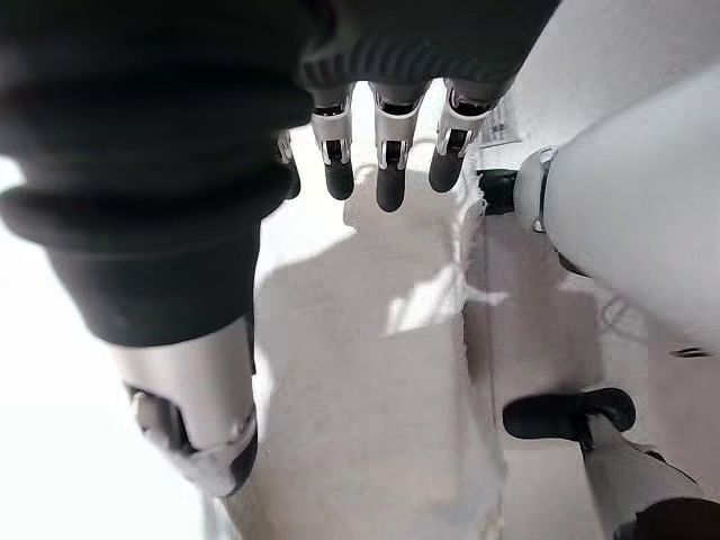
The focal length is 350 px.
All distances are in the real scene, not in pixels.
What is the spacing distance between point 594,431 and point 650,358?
188 millimetres

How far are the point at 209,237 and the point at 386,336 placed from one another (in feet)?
0.96

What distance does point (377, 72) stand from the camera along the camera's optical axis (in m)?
0.08

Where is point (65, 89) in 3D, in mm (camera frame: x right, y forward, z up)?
(-41, 53, 29)

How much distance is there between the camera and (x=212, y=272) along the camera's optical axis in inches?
3.07

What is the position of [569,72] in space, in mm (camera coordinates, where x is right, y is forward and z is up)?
(369, 580, 349)

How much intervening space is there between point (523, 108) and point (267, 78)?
2.169 ft

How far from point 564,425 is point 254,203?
28.08 inches

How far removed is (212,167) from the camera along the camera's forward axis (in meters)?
0.07

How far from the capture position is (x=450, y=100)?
131 mm

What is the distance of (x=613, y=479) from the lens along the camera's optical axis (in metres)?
0.39

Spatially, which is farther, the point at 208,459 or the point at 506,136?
the point at 506,136

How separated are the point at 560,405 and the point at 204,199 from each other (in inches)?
28.49

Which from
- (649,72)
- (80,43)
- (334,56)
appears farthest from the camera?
(649,72)

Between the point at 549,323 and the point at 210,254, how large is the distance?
2.230 feet

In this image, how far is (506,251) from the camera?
623 millimetres

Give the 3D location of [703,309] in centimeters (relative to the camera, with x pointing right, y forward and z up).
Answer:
(14.8, 14.4, -1.0)

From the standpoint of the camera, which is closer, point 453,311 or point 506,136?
point 453,311

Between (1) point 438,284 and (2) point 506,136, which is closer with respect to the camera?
(1) point 438,284

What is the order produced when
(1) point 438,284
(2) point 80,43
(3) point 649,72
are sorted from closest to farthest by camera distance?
1. (2) point 80,43
2. (1) point 438,284
3. (3) point 649,72

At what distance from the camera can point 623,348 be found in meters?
0.61

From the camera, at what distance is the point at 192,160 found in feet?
0.21

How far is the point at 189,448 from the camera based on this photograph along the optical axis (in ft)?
0.43
